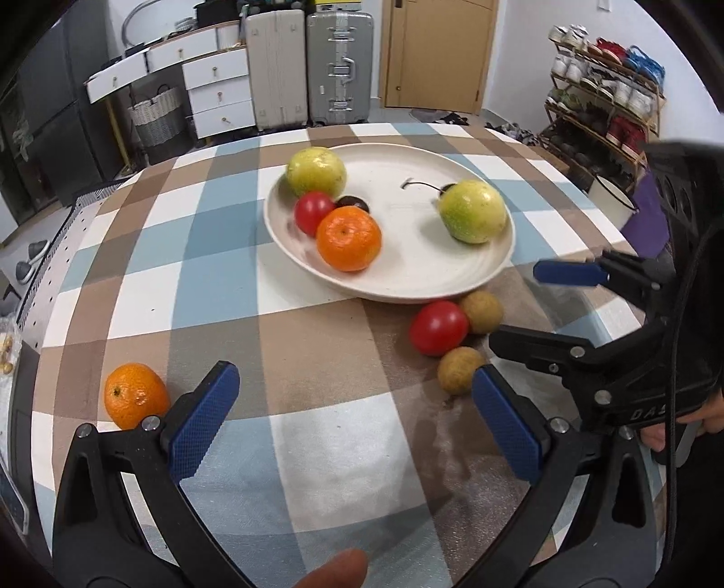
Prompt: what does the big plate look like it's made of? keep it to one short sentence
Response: it looks like it's made of ceramic.

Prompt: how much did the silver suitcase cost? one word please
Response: unknown

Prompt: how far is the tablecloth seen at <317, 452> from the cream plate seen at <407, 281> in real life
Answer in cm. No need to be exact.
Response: 13 cm

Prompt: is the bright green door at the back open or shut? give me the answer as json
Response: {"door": "shut", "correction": "the door is light brown, not bright green"}

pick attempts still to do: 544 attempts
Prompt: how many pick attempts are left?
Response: 544 attempts left

